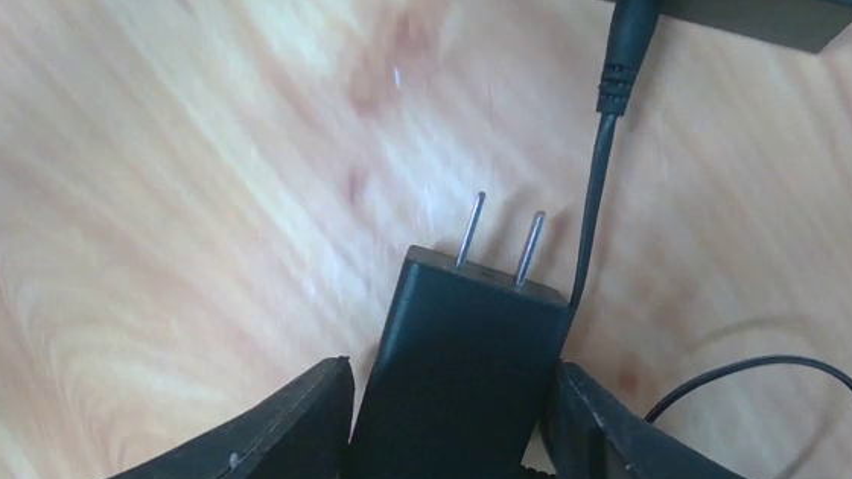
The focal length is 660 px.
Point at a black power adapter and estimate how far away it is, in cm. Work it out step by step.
Location: (475, 329)
Endpoints: (384, 331), (551, 382)
Apparent size = sqrt((551 - 384)^2 + (382 - 331)^2) = 175 px
True size: about 3.6 cm
Distance = focal length * true size / apparent size = 660 * 3.6 / 175 = 13.6 cm
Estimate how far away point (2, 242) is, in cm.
17.4
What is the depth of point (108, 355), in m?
0.173
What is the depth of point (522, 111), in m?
0.146
